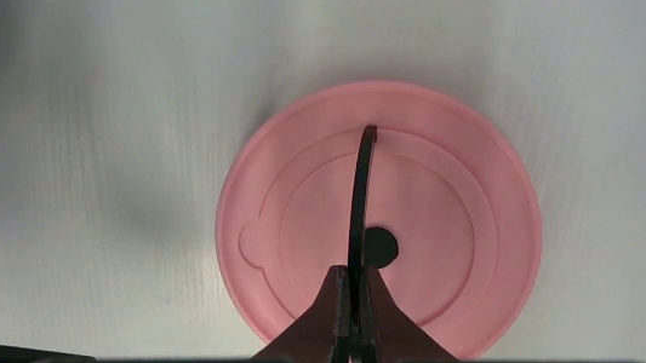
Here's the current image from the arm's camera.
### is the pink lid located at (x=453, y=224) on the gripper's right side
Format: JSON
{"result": true}

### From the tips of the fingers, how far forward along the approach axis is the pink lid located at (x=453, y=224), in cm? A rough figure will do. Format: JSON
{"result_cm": 3}

